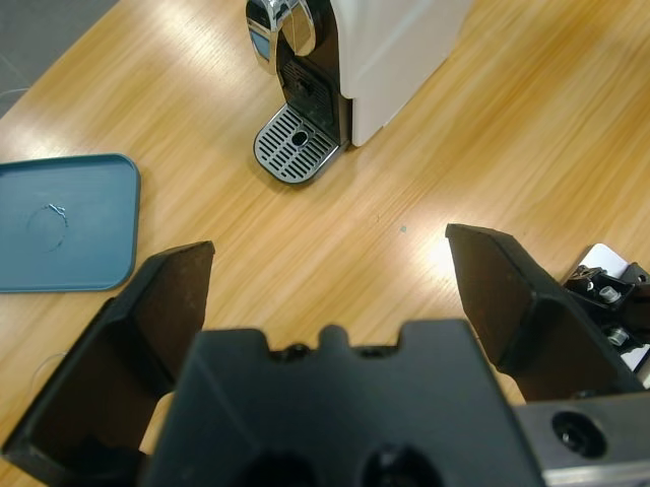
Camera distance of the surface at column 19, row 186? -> about 15.1 inches
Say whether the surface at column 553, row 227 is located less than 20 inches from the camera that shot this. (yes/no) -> yes
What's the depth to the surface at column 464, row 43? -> about 14.9 inches
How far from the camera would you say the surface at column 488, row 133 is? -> about 14.2 inches
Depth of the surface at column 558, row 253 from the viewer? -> about 13.3 inches
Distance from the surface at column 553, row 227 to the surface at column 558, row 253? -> about 1.2 inches
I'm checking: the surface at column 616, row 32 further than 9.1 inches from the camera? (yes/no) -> yes
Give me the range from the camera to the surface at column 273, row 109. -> about 15.0 inches
